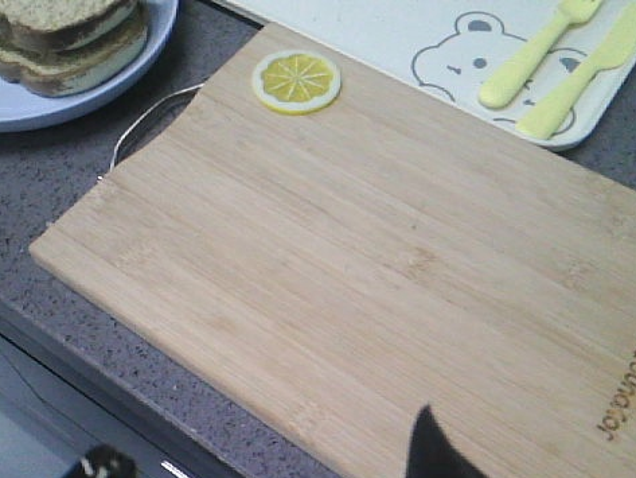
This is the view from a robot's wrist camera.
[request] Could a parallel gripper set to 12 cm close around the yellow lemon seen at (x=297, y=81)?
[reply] yes
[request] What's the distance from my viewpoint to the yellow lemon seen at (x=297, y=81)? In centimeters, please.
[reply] 43.4 cm
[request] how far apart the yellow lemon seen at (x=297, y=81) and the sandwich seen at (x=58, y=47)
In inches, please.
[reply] 6.1 in
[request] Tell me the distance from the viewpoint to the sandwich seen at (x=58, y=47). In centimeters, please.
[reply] 42.9 cm
